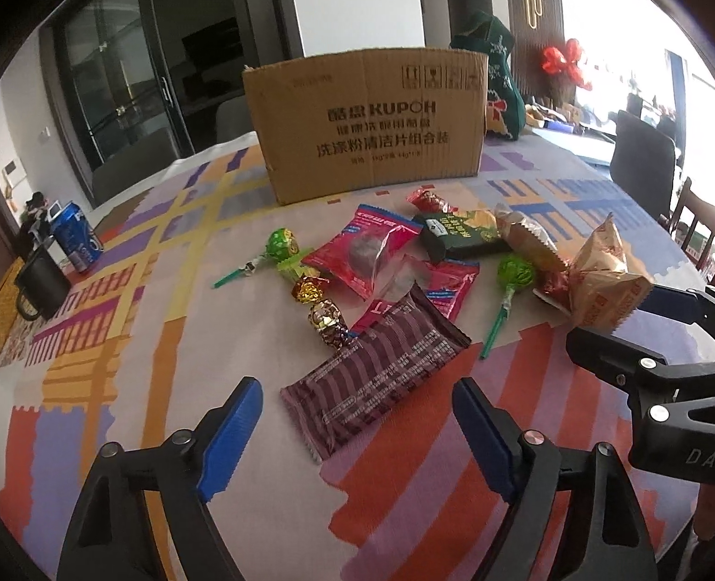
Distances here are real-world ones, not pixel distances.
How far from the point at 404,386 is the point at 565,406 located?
96mm

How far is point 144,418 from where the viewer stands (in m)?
0.135

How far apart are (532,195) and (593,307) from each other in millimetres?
193

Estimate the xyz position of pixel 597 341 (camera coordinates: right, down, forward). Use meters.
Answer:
(0.100, 0.020, 0.084)

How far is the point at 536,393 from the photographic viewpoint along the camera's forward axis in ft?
0.408

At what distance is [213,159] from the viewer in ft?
1.643

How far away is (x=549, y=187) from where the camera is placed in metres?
0.273

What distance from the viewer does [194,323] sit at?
0.187m

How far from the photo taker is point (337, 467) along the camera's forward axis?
11.5 cm

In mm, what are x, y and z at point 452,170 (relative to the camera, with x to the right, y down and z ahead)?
(104, -133, 280)

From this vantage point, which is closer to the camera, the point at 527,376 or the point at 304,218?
the point at 527,376

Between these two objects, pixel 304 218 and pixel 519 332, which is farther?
pixel 304 218

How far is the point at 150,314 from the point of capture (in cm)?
20.0

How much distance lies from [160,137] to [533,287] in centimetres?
98.2

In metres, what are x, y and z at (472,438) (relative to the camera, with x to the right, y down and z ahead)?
(0.041, 0.052, 0.084)

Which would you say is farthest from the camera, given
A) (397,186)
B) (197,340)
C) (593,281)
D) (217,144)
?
(217,144)

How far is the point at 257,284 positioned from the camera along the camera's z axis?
0.206 metres

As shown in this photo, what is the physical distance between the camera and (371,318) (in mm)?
164

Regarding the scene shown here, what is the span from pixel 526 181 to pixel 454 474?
329 mm

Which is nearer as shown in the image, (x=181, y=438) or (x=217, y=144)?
(x=181, y=438)

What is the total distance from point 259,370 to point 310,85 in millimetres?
227

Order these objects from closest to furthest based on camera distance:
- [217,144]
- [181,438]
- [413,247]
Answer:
1. [181,438]
2. [413,247]
3. [217,144]

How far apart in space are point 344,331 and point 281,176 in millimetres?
182
